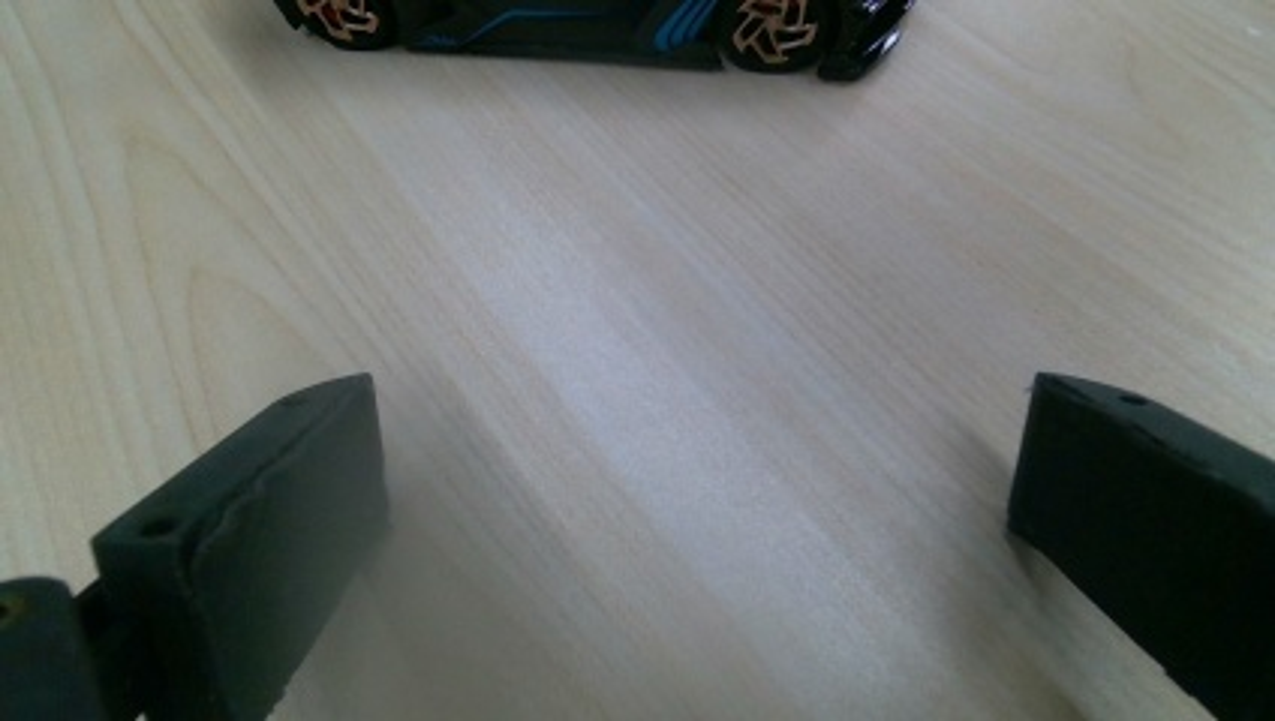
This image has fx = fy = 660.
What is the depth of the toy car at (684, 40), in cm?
14.3
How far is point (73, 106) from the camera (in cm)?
13.9
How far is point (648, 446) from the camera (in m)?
0.102
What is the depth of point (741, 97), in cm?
13.6
